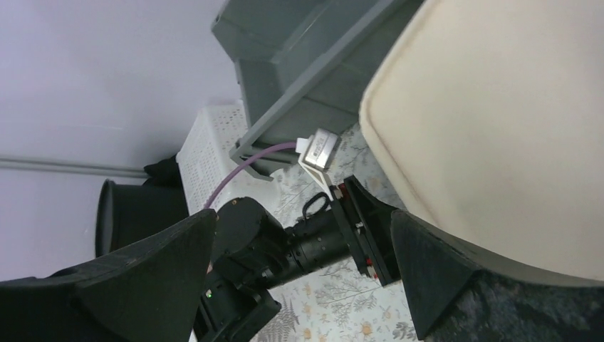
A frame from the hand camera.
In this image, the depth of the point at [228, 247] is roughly eleven inches.
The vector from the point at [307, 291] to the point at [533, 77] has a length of nineteen inches.
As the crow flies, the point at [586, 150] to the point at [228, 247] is ten inches.
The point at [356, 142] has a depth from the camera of twenty inches.
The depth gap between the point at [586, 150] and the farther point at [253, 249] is five inches.
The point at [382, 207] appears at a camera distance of eleven inches.
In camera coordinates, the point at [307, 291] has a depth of twenty-two inches.
